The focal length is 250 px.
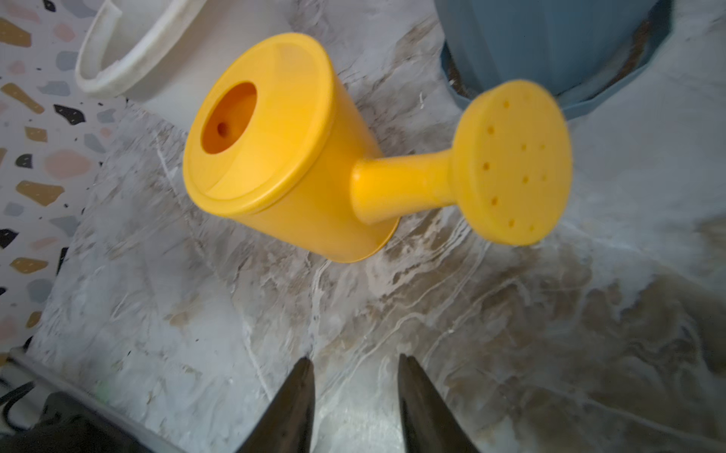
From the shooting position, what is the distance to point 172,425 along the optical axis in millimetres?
243

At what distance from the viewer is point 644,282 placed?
13.6 cm

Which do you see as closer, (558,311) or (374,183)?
(374,183)

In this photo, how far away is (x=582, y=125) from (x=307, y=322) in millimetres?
240

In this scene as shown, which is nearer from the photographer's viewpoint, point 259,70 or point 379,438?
point 259,70

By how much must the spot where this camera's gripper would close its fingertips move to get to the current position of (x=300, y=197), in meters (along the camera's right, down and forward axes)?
(-0.027, -0.062, 0.022)

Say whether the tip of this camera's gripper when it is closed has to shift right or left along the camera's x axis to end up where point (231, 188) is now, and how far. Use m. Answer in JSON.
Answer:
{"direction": "left", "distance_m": 0.058}

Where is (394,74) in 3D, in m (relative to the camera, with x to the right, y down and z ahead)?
(0.036, -0.138, 0.249)

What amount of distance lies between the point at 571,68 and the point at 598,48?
1.3cm

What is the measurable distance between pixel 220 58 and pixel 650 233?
0.926ft

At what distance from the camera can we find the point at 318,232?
0.479 ft

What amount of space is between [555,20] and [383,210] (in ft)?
0.383

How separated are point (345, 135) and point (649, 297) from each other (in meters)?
0.176

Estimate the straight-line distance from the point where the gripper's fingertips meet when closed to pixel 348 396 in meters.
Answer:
0.109

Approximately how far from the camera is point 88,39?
0.212 m

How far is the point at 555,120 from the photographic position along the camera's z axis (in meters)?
0.066

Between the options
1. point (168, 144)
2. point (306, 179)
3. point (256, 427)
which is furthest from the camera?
point (168, 144)

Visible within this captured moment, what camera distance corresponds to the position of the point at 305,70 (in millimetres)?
114

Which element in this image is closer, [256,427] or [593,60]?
[256,427]

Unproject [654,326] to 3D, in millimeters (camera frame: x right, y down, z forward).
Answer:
(152, 49, 130)

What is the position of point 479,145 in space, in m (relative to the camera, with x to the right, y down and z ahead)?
(0.028, -0.017, 0.058)

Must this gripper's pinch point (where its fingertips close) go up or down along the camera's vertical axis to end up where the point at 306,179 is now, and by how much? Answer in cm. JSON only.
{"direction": "up", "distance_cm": 6.9}

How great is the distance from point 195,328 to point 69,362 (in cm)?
25.3

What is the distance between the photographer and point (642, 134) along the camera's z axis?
15.4cm

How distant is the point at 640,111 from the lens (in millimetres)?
157

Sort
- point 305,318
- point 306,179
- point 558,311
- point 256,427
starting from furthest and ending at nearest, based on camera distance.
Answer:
point 305,318
point 558,311
point 306,179
point 256,427

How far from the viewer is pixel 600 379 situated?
0.133 metres
